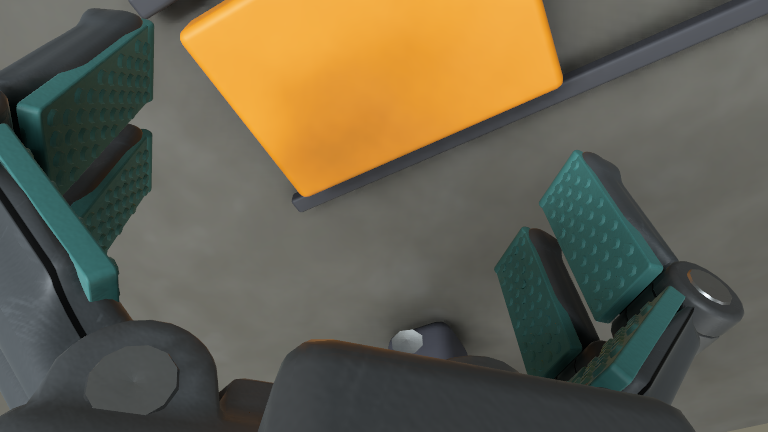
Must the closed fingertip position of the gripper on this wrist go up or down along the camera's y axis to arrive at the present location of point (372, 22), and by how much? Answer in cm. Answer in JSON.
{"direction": "up", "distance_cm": 5.9}

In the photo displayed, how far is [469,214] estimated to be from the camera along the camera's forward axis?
277mm

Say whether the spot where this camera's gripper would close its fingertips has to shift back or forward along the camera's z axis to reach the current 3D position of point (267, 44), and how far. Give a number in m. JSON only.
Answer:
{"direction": "forward", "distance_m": 0.045}

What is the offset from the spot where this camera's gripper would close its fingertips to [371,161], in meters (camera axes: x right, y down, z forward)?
(0.002, -0.011, 0.080)

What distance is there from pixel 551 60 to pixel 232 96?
13.0 cm

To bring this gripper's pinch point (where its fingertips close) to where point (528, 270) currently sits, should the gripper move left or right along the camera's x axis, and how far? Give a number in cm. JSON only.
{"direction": "right", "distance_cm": 5.1}

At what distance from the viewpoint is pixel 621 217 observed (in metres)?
0.109

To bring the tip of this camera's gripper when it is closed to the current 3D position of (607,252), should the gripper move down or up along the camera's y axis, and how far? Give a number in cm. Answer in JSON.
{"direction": "down", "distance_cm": 2.2}

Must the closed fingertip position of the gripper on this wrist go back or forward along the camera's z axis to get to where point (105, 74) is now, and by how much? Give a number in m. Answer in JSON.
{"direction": "back", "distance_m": 0.045}

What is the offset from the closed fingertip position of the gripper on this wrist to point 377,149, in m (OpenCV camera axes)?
(0.005, -0.016, 0.076)

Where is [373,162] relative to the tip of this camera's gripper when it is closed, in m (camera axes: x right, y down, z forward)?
(0.003, -0.011, 0.080)

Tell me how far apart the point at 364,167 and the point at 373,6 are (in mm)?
71

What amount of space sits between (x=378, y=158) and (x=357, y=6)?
0.066 m

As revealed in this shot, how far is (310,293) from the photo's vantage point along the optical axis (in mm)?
319

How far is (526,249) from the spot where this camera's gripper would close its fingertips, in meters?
0.058

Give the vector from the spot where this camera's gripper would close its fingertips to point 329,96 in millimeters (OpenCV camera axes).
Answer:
(-15, -36, 59)

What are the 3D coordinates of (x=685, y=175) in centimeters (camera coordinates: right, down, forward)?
(16.8, -2.3, 26.1)

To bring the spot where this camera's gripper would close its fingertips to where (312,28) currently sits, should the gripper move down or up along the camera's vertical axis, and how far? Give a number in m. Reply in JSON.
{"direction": "up", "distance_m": 0.057}

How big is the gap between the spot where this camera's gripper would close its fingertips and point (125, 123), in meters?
0.059

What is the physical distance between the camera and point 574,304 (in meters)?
0.127
